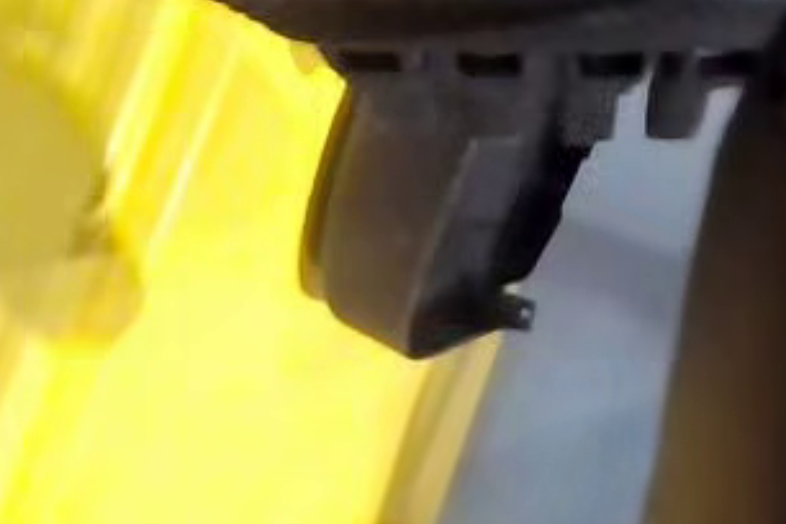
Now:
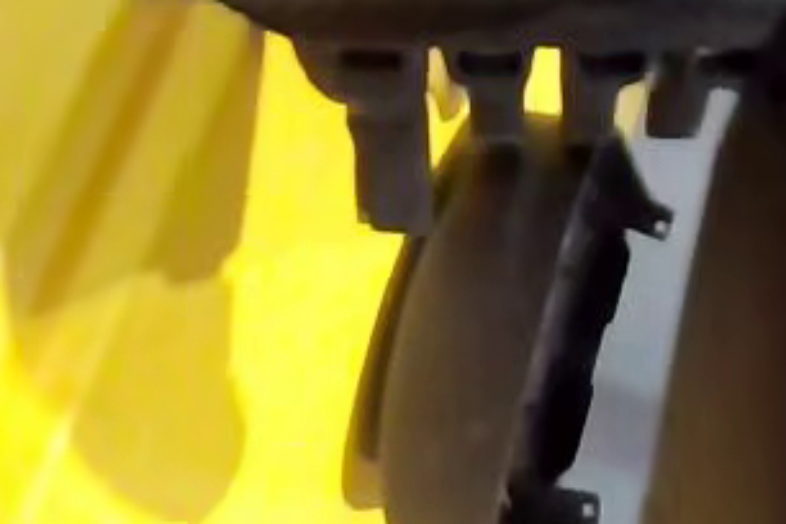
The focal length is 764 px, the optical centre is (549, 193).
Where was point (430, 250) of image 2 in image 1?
hidden
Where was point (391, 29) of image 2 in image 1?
on the gripper
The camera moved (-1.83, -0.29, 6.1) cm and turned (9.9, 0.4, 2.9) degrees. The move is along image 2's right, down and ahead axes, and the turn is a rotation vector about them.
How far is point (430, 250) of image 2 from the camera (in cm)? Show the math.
Same point in image 1: hidden, so can't triangulate
Depth ≈ 18.9 cm
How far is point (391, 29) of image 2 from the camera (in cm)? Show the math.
Same point in image 1: it moves with the camera, so can't triangulate
Depth ≈ 7.0 cm
